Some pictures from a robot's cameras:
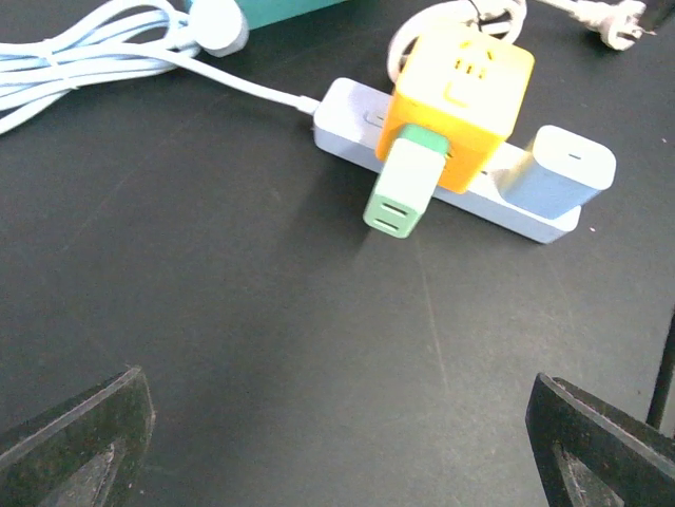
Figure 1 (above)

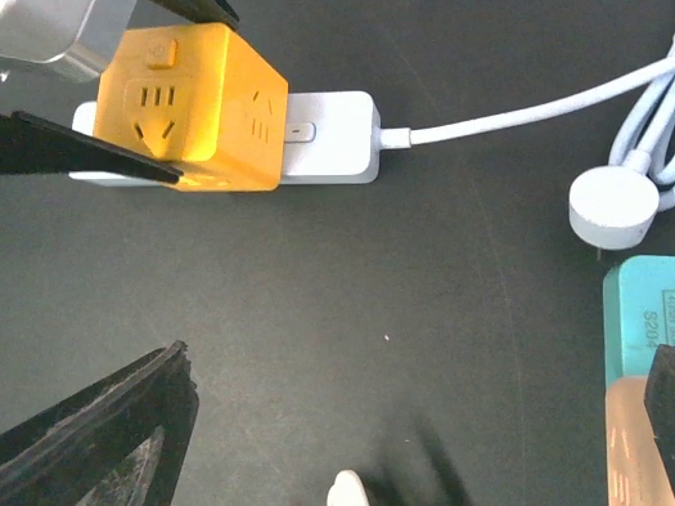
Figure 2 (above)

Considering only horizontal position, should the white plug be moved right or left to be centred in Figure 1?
right
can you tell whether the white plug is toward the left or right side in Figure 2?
right
